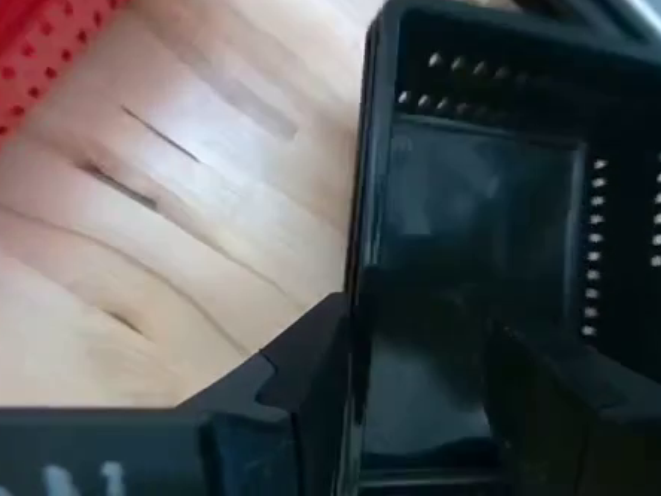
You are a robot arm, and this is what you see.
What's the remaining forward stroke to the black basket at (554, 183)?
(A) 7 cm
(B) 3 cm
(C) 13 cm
A

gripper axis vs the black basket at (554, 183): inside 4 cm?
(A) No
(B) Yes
A

